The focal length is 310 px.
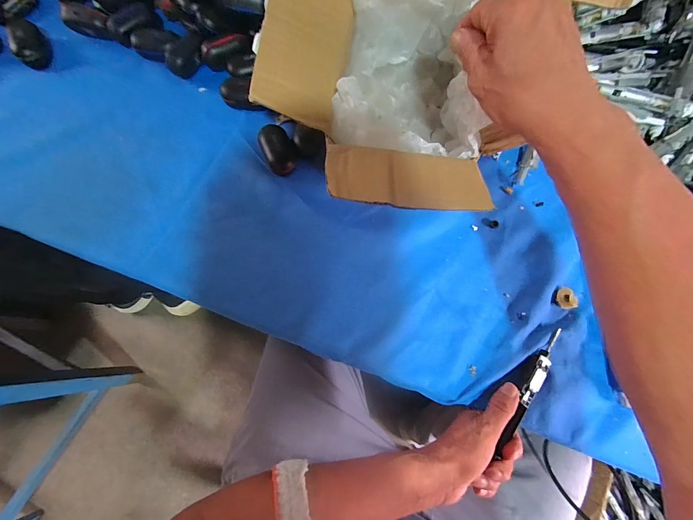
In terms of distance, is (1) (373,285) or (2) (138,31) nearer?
(1) (373,285)

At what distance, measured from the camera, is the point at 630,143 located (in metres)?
0.181

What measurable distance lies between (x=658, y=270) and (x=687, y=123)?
0.375 m

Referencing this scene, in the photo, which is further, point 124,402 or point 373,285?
point 124,402

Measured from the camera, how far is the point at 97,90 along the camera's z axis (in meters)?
0.429

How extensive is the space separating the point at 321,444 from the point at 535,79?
0.447 metres

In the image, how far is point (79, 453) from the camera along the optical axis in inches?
33.58

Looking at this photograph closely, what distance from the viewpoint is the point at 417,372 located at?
0.345 m

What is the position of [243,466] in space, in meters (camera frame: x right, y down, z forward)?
(-0.133, 0.266, 0.398)

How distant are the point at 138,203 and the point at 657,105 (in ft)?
2.134

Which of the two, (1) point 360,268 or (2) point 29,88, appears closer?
(1) point 360,268

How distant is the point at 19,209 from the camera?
36.9cm

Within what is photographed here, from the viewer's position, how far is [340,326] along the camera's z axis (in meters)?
0.356

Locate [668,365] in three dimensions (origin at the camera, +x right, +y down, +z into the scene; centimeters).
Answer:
(17.6, 5.8, 17.0)

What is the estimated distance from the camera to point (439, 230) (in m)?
0.382

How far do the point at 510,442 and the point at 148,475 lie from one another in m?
0.989

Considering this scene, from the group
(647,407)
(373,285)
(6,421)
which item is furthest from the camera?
(6,421)

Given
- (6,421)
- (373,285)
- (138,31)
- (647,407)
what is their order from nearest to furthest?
(647,407)
(373,285)
(138,31)
(6,421)

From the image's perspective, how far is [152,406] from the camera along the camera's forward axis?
2.968 feet

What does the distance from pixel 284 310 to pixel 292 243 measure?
0.083 metres

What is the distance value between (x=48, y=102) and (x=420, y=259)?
21.51 inches

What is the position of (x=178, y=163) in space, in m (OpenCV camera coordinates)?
(-0.220, -0.126, 0.405)

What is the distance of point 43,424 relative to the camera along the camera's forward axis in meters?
0.913
